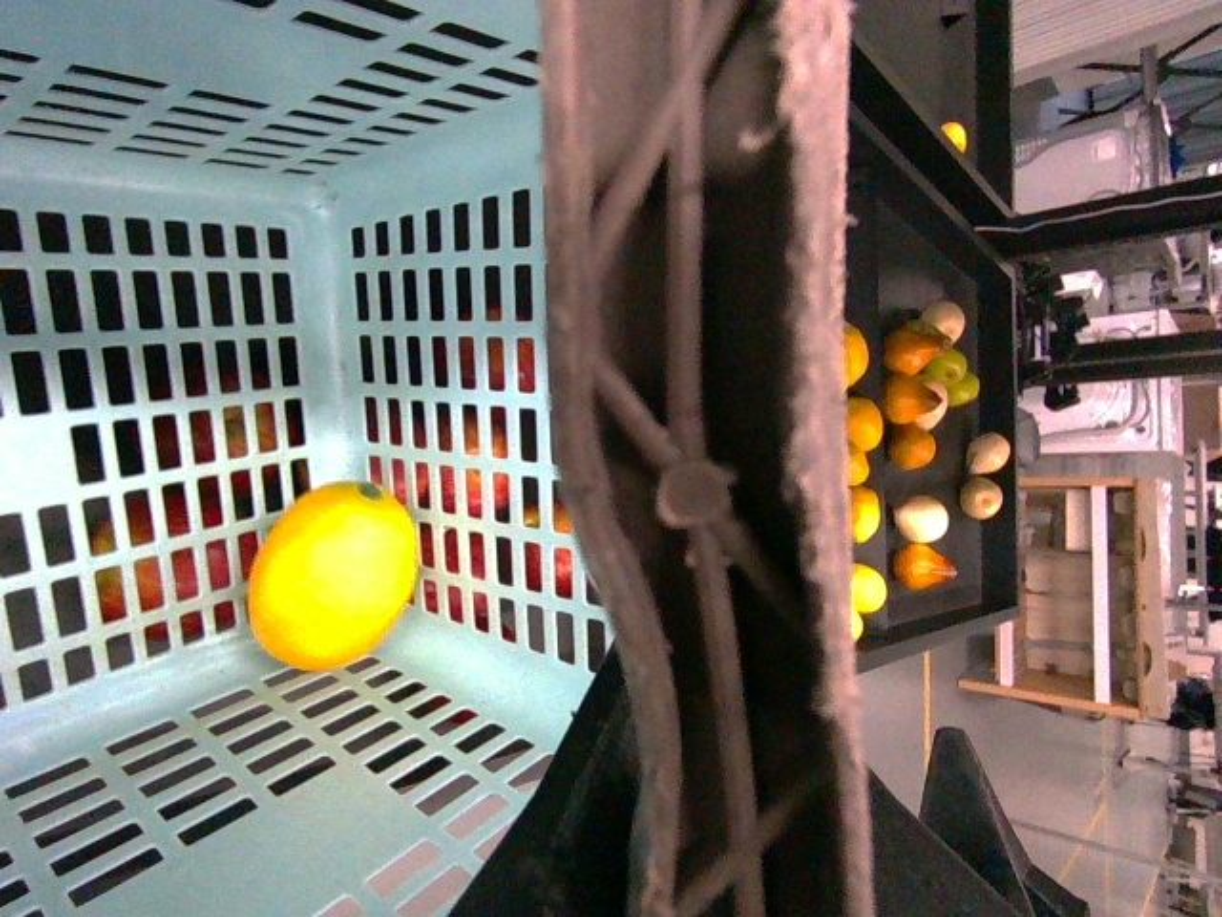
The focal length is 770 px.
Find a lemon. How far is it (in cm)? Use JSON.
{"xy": [335, 575], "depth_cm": 30.4}
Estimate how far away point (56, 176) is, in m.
0.25
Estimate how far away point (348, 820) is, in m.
0.25
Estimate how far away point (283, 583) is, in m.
0.30
